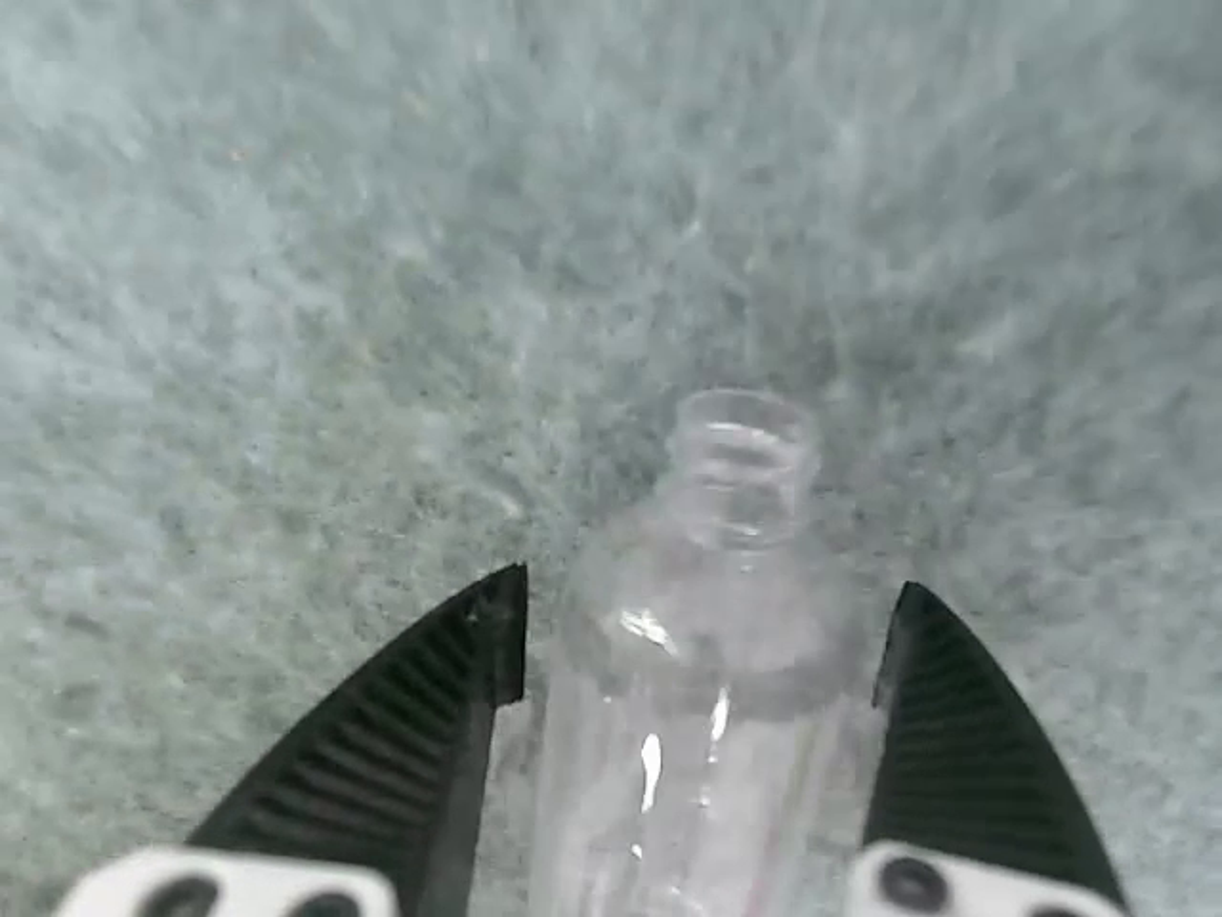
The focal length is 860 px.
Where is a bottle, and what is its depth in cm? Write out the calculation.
Pixel: (707, 686)
Edges: (555, 645), (861, 673)
Size in pixels = √((861 - 555)² + (673 - 645)²) = 307 px
Actual size ≈ 4.9 cm
Distance = focal length × actual size / size in pixels = 860 × 4.9 / 307 = 13.7 cm
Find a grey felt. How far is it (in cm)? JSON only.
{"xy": [371, 277], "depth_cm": 12.2}
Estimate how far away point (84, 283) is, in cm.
12.3
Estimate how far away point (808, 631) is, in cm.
13.6
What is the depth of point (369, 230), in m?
0.120
